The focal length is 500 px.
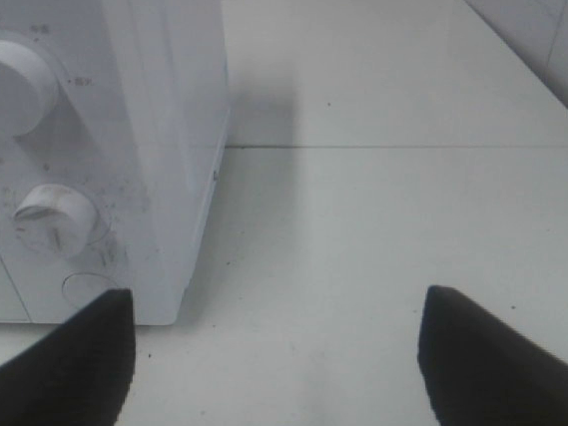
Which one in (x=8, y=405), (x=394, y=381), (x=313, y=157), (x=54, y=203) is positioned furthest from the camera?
(x=313, y=157)

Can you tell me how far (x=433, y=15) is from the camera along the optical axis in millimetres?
881

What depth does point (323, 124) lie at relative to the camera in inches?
22.27

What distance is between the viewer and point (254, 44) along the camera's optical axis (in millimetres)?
776

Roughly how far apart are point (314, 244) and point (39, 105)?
0.244 metres

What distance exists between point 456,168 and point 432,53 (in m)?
0.314

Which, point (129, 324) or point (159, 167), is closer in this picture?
point (129, 324)

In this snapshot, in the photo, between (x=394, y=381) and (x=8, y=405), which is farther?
(x=394, y=381)

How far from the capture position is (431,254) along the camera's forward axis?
39.2cm

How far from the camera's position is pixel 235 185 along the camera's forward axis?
1.546ft

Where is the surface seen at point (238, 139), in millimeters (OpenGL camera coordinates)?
(-50, 80, -538)

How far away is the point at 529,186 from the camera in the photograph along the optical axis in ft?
1.531

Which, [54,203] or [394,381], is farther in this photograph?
[394,381]

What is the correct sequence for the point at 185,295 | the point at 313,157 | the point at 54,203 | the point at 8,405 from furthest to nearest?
1. the point at 313,157
2. the point at 185,295
3. the point at 54,203
4. the point at 8,405

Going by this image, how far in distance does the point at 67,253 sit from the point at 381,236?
0.244 meters

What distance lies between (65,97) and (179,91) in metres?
0.101

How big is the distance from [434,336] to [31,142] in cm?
20.5

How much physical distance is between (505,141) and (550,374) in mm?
497

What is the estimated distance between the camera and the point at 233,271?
37.8 centimetres

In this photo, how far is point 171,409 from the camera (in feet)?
0.950

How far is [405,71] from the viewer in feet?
2.238

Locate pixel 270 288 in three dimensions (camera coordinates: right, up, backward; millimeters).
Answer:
(-10, -55, -364)

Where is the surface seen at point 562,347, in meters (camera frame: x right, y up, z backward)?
(0.175, -0.084, -0.323)
